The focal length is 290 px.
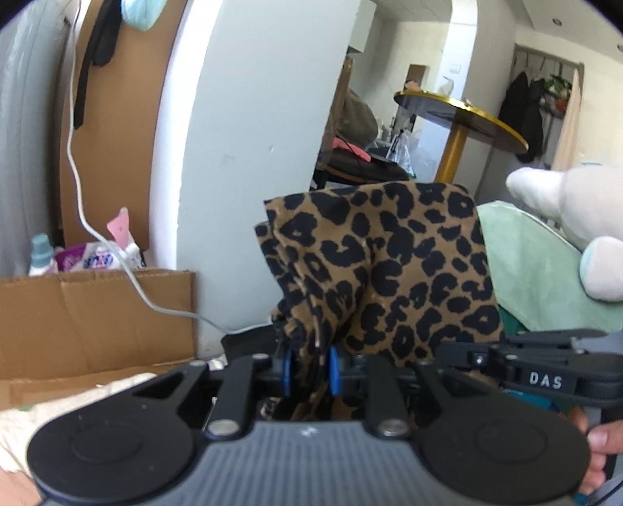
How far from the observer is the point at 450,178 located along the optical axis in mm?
1050

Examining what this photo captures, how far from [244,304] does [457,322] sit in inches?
18.01

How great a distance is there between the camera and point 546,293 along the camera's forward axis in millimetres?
293

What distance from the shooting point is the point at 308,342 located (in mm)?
130

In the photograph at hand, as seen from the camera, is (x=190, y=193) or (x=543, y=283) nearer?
(x=543, y=283)

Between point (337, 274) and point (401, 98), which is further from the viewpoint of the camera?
point (401, 98)

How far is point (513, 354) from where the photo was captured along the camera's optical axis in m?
0.142

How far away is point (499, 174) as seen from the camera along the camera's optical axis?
7.513 feet

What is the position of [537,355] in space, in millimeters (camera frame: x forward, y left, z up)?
(127, -138, -49)

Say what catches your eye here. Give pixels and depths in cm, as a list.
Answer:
- leopard-print cloth (389, 265): 19.5 cm

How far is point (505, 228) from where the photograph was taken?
35.6 centimetres

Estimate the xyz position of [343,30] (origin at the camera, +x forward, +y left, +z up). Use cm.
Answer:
(36.6, -6.1, 42.7)

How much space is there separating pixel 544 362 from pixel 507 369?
0.97 inches

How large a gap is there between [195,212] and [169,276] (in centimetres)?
11.4

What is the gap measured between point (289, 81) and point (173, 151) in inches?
8.76

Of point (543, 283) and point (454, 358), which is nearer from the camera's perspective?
point (454, 358)

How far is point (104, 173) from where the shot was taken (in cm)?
54.6

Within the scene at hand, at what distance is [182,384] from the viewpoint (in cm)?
7.7
